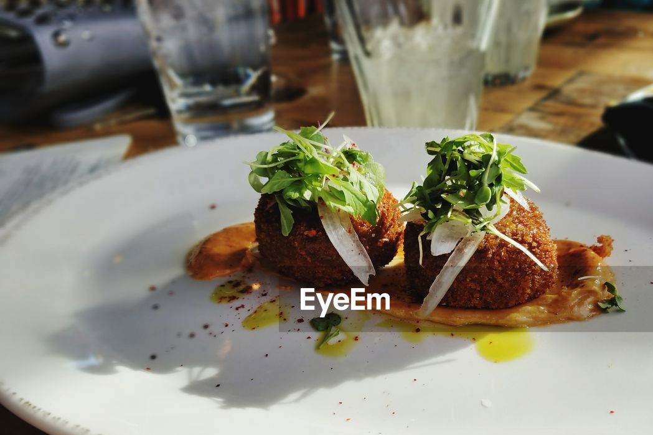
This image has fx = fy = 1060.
The camera is separated from the golden breaded croquette at (490, 264) by 36.9 centimetres.
The range from the camera to the microgreen garnish at (318, 176) is 38.1 centimetres.
The camera is separated from the brown sauce smear at (406, 305) by 38.2 centimetres.
From where the picture was taken, the shaved white onion slice at (450, 272) is about 37.0 centimetres away.
The vector from the fried croquette at (316, 244) to the golden breaded croquette at (490, 264) has a length of 6.6 centimetres.
